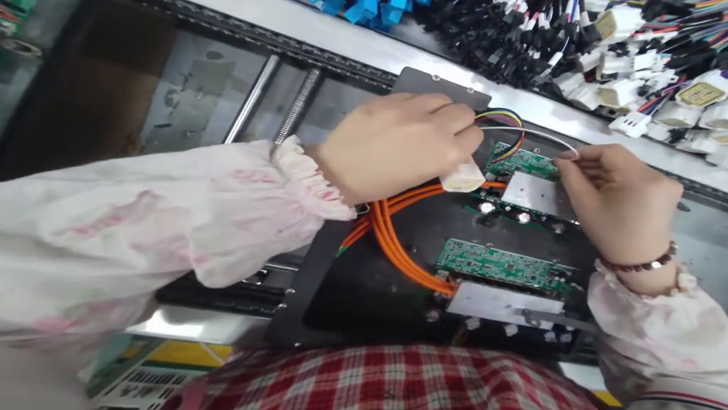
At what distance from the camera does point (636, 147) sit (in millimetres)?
209

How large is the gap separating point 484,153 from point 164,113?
0.368m

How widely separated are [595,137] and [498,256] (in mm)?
194

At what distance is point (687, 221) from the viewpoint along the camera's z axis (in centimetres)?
32.5

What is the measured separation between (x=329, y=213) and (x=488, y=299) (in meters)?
0.182

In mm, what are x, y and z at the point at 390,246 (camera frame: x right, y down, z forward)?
(24, 45, 236)

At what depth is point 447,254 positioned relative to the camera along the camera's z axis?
0.853 ft

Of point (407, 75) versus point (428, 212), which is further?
point (428, 212)

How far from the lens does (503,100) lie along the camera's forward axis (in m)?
0.216

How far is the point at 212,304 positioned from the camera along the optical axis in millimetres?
298

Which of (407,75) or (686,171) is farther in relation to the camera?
(686,171)

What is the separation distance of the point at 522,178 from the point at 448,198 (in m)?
0.072

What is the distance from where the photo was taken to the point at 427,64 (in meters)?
0.212

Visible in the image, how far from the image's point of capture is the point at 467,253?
0.847ft

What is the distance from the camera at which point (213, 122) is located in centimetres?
35.8

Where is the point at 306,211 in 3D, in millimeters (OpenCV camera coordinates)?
(-30, 4, 167)

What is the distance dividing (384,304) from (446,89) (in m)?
0.251

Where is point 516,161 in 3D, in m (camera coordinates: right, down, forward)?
(0.147, -0.055, 0.228)

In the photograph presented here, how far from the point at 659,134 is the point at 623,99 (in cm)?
8.7

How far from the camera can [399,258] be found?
239mm
